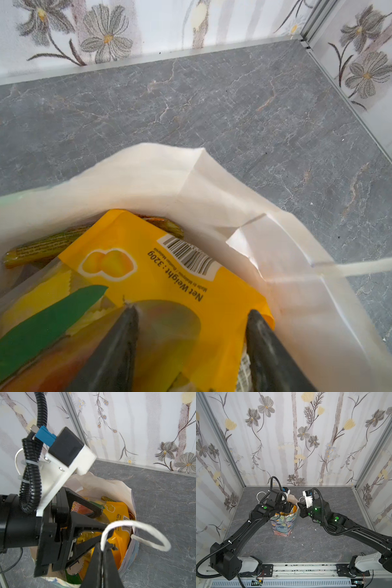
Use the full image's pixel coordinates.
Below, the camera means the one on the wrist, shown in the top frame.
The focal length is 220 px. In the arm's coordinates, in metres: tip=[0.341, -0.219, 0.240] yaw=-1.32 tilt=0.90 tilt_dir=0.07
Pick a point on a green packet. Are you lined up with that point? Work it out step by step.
Green packet: at (46, 244)
Spot straight below the gripper: (149, 304)
Gap right in the image ~ -0.085 m
Gap up in the image ~ 0.040 m
Image right, in the arm's axes = (cos(yaw), sin(yaw)) = (cos(-1.32), sin(-1.32)) = (0.248, -0.969)
Image up, in the arm's axes = (-sin(yaw), cos(yaw)) = (0.969, 0.248)
Move = gap right * image right + gap up * image up = -0.085 * (0.248, -0.969) + 0.040 * (0.969, 0.248) = (0.018, 0.092) m
Goal = tip + move = (0.341, -0.219) + (0.018, 0.092) = (0.359, -0.127) m
Length of the move = sqrt(0.018**2 + 0.092**2) = 0.094 m
Lined up (within 0.02 m)? 0.094 >= 0.02, so no
